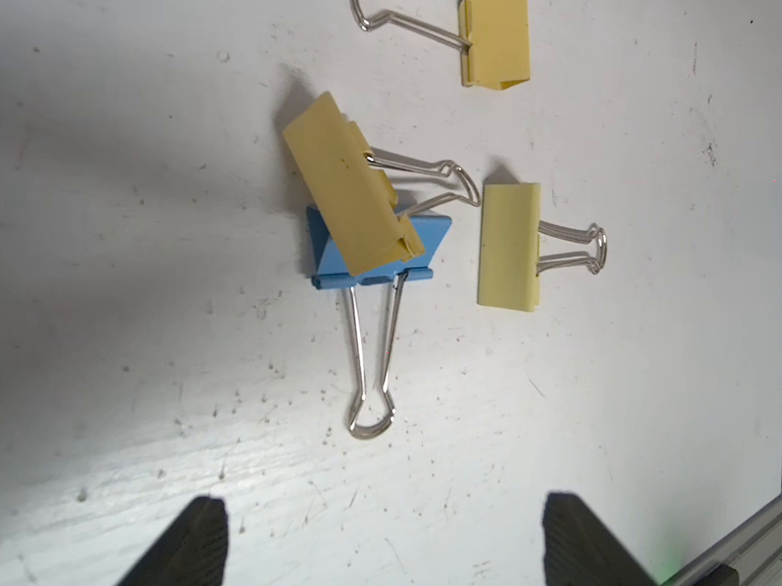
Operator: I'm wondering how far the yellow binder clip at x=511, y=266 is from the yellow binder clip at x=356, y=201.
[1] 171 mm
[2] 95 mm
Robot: 2
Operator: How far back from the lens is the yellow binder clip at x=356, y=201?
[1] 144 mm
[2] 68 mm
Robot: 1
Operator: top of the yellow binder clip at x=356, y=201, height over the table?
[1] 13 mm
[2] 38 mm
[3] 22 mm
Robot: 2
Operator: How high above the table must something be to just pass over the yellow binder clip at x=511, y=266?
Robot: 19 mm
